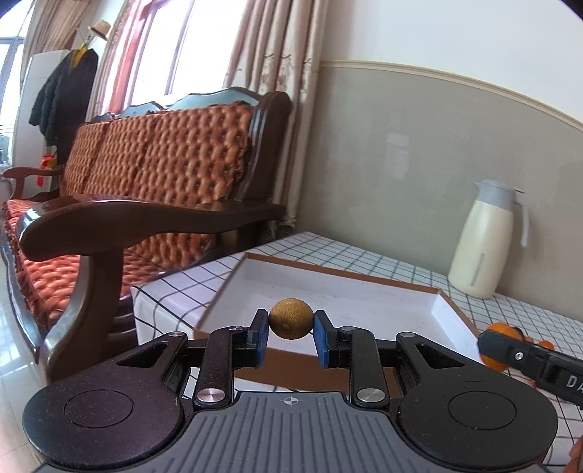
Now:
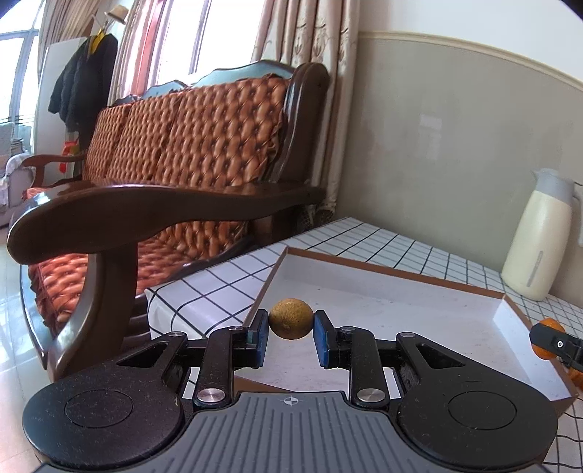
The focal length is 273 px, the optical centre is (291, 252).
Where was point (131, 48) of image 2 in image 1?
[111, 66]
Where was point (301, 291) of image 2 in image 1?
[258, 288]
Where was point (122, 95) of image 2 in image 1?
[100, 112]
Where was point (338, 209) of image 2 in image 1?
[297, 224]
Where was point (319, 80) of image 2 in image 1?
[281, 107]
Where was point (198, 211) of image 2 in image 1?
[173, 224]
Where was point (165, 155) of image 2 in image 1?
[142, 174]
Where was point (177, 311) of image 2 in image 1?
[159, 302]
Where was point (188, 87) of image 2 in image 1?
[164, 109]
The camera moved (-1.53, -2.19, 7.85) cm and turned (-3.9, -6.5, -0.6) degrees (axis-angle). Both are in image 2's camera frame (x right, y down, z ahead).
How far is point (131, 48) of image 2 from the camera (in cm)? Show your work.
Match in image 1: (111, 66)
Lens distortion: too large to triangulate
Depth: about 114.7 cm
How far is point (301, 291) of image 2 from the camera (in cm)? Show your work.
Match in image 1: (258, 288)
Lens distortion: small
With the camera's turn undone = (258, 288) rotated by (3.9, 6.5, 0.6) degrees = (289, 269)
Disparity in y = 269 - 291 = -22 px
Pixels from centre = 269 - 252 = 17 px
Depth = (focal length * move down - pixels from centre * move ahead) / disparity = (273 * (-2.19) - 17 * 7.85) / (-22) = (-597.87 - 133.45) / (-22) = -731.32 / (-22) = 33.2 cm
